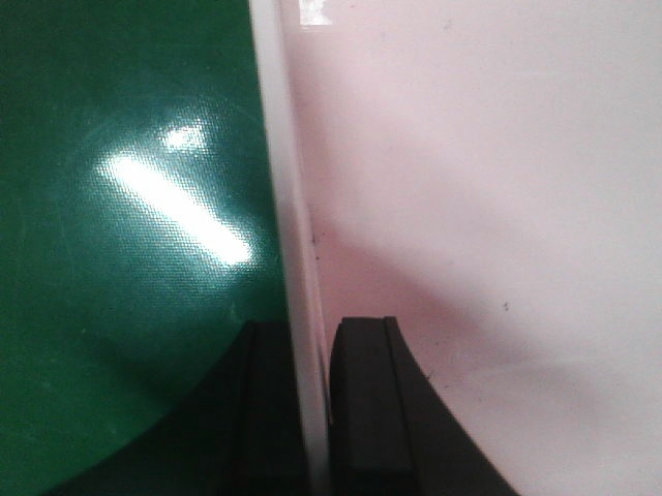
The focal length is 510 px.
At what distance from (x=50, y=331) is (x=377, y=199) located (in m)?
0.13

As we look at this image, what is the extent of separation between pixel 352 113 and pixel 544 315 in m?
0.10

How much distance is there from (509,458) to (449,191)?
9.4 cm

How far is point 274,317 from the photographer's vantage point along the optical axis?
189mm

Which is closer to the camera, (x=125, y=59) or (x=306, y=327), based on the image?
(x=306, y=327)

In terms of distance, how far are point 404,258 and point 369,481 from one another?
0.11m

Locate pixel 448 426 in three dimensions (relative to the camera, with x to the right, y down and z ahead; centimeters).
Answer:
(1.9, 3.0, 7.7)

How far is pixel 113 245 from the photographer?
19.0 cm

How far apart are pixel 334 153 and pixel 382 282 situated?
4.7 cm

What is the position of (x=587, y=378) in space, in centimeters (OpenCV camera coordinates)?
(9.1, 5.3, 17.6)

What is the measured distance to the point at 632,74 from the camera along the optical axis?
17.0 cm

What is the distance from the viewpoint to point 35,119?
0.19 meters

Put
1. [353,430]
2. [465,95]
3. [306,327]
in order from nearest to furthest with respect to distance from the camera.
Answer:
1. [353,430]
2. [306,327]
3. [465,95]

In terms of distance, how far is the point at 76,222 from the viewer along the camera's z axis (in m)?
0.19

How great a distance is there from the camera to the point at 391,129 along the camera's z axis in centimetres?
17.3

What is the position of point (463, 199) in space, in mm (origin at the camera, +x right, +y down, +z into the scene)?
(48, -8, 173)

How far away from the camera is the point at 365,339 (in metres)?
0.10

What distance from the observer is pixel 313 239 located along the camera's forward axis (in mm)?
176

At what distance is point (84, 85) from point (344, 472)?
17.6 cm

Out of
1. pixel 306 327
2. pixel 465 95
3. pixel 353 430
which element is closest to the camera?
pixel 353 430

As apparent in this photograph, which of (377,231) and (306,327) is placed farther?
(377,231)

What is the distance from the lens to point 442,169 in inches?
6.81
